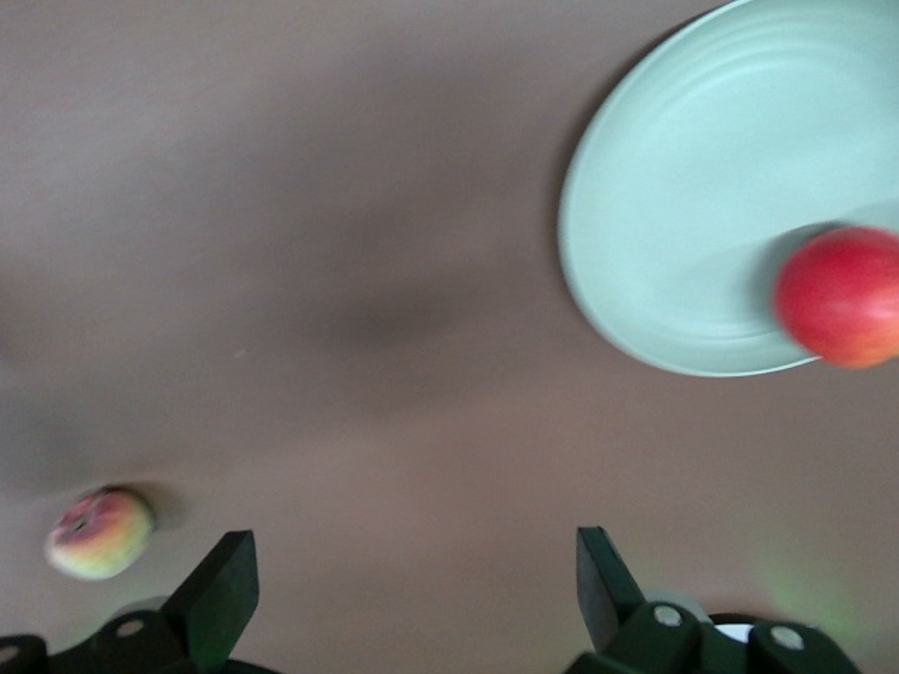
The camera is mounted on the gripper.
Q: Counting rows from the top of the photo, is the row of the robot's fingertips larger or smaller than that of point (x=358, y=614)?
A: smaller
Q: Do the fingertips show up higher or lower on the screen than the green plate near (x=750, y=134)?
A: lower
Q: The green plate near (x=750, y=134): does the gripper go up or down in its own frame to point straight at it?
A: up
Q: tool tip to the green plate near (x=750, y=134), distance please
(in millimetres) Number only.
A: 281
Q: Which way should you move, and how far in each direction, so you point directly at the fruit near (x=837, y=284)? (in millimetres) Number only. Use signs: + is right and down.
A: (+218, -74)
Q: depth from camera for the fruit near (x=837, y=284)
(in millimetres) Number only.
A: 288
